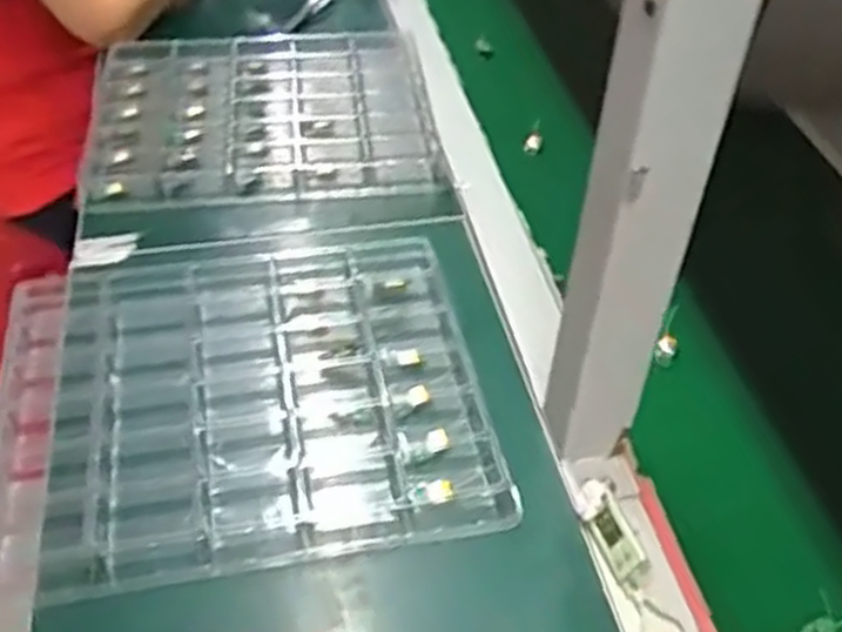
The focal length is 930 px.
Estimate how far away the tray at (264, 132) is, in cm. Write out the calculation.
Edges: (87, 134), (431, 117)
Physical size ≈ 30.8 cm
Apparent size = √((431 - 87)² + (134 - 117)²) = 344 px
Depth = focal length × physical size / apparent size = 930 × 30.8 / 344 = 83.3 cm
